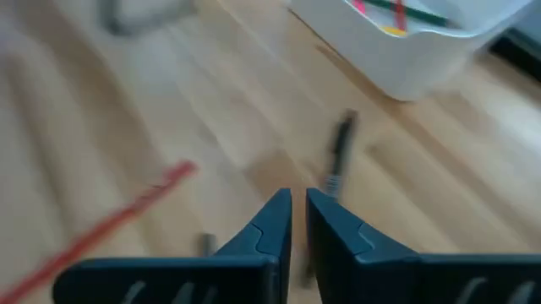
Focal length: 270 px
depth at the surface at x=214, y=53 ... 272 millimetres
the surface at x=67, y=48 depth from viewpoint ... 275 millimetres
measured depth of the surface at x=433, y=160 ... 221 millimetres
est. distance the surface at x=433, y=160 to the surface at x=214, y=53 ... 222 millimetres
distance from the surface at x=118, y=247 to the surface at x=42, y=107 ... 155 millimetres
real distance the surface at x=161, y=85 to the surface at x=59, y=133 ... 94 millimetres
